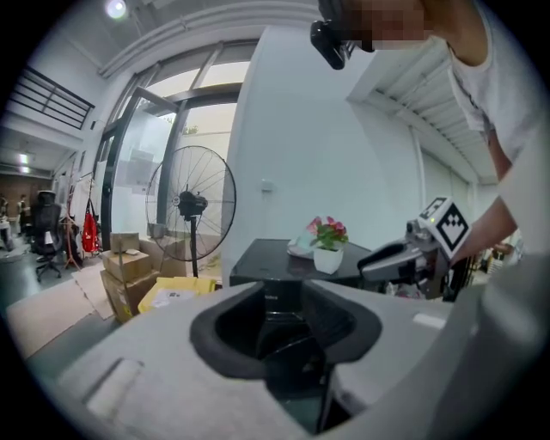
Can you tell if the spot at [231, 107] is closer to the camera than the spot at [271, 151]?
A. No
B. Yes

A

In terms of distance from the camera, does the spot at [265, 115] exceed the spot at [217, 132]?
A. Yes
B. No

B

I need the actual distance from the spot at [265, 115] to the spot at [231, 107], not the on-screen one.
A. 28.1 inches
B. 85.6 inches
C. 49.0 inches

A

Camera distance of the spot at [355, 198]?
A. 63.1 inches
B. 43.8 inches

B

